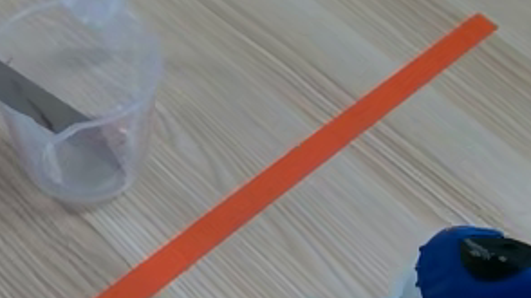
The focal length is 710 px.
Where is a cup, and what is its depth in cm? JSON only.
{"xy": [80, 44], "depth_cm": 42.1}
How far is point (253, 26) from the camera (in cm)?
50.7
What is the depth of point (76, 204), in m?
0.422
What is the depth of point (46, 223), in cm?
41.5
